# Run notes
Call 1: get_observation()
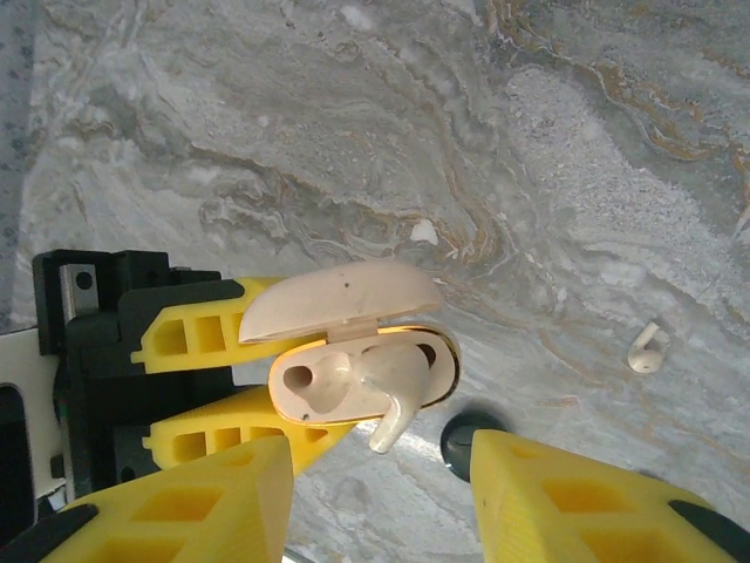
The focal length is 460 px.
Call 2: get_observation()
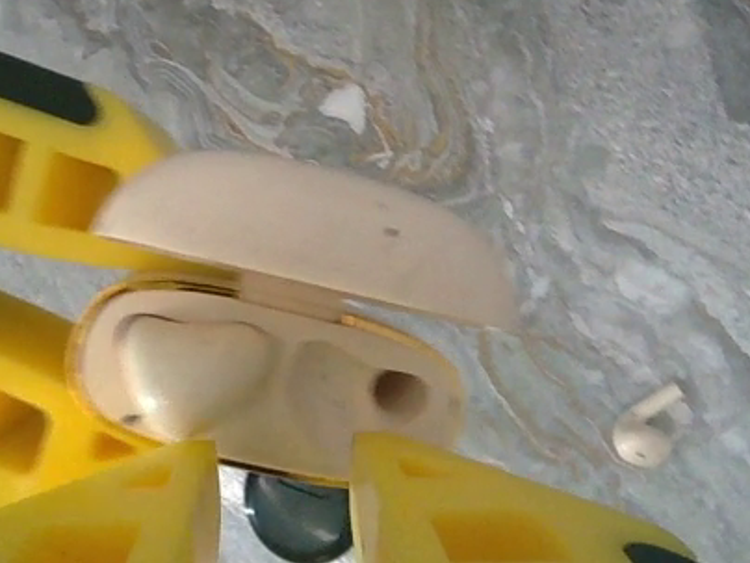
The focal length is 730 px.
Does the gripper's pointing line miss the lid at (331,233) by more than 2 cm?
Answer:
Yes.
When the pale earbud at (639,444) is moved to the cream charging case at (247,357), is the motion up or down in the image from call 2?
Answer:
Up.
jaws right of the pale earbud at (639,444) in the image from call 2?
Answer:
No.
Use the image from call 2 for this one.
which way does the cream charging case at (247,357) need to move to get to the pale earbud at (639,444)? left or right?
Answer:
Right.
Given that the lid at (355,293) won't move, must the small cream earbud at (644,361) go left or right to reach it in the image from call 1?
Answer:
Left.
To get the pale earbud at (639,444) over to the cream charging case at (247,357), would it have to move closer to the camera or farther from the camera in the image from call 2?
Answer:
Closer.
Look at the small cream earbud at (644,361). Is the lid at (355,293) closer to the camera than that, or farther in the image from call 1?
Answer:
Closer.
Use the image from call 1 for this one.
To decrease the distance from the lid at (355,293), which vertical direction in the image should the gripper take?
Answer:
Up.
